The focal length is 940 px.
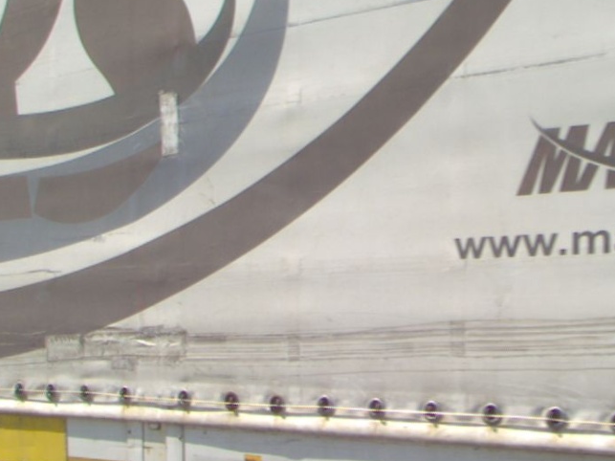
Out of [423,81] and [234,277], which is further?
[234,277]

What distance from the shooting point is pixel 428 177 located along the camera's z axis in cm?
291

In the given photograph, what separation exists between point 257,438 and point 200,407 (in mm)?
268

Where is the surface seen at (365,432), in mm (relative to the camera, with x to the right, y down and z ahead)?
(187, 619, 2941)

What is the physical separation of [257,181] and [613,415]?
1.43 m

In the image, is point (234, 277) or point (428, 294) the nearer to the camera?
point (428, 294)

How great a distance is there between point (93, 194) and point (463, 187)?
1.60 metres

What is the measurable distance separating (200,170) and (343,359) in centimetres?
88

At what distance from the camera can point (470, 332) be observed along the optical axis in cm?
279

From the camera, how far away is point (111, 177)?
3712mm

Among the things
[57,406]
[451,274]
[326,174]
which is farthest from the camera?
[57,406]

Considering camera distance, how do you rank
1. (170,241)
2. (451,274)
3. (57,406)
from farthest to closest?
(57,406) → (170,241) → (451,274)

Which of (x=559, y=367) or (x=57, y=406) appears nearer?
(x=559, y=367)

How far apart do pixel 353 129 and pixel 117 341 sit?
1251mm

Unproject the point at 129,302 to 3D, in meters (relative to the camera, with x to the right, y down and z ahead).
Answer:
(-0.67, 0.27, 3.59)

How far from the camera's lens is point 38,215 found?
3924 mm

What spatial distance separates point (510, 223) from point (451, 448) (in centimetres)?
67

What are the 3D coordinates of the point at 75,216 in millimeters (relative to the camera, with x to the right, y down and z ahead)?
(-920, -46, 3811)

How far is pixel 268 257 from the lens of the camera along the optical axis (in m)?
3.22

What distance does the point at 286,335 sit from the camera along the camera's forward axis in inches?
125

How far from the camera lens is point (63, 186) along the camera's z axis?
12.7ft

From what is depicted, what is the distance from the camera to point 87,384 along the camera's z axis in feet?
12.1

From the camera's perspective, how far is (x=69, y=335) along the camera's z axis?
12.4 feet
